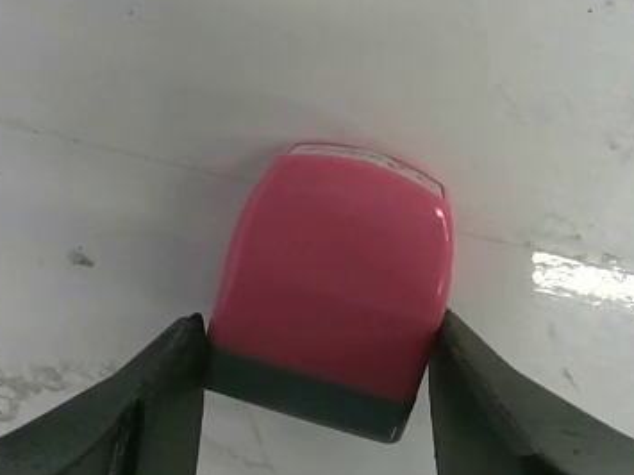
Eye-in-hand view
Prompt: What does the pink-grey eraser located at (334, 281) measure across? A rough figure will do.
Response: 4 cm

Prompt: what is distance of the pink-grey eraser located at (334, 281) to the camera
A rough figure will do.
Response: The pink-grey eraser located at (334, 281) sits about 13 cm away.

